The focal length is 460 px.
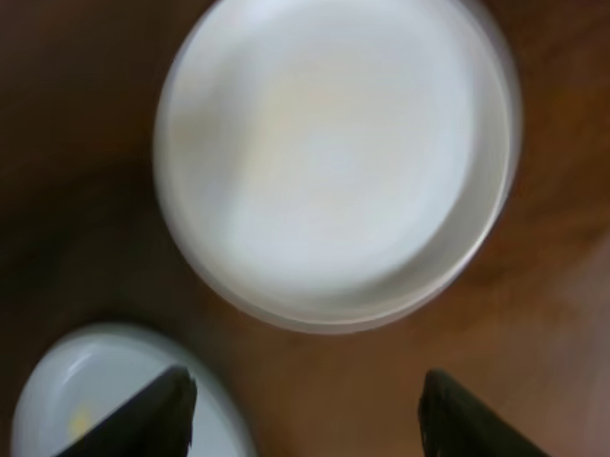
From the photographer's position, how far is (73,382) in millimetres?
324

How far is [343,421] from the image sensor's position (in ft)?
0.868

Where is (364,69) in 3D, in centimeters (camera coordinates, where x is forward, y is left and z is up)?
(23.8, -3.1, 8.4)

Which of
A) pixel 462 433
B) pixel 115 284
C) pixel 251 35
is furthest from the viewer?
pixel 115 284

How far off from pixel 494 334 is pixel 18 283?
33.2 centimetres

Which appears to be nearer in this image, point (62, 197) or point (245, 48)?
point (245, 48)

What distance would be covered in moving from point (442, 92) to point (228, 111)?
11.9cm

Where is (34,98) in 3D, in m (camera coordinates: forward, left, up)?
(0.323, 0.195, 0.094)

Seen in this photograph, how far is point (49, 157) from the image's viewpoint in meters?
0.322

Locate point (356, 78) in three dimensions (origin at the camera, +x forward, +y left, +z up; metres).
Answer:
(0.240, -0.027, 0.079)

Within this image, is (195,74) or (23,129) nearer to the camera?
(195,74)

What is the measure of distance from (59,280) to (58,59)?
0.157 metres

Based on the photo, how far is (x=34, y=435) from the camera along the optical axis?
337 millimetres

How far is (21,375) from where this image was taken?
34.7cm

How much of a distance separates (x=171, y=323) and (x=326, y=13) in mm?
211

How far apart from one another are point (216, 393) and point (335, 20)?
0.233 m

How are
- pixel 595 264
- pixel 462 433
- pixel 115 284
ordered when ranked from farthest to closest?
pixel 115 284 > pixel 595 264 > pixel 462 433

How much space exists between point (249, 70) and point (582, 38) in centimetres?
16.8

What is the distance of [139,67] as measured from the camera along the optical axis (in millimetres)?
292

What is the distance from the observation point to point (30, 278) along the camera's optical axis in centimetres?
33.7

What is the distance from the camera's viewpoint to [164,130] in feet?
0.858

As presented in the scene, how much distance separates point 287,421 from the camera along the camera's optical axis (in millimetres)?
276

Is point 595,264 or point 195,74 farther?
point 195,74
